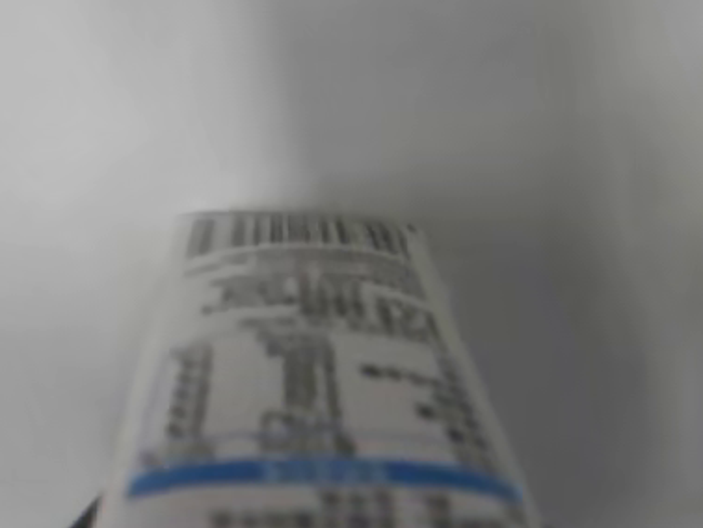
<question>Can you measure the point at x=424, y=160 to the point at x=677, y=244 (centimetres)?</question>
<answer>4.2cm.</answer>
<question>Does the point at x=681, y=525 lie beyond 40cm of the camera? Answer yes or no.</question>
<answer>No.</answer>
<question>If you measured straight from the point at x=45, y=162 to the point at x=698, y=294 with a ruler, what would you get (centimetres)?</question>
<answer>10.4cm.</answer>
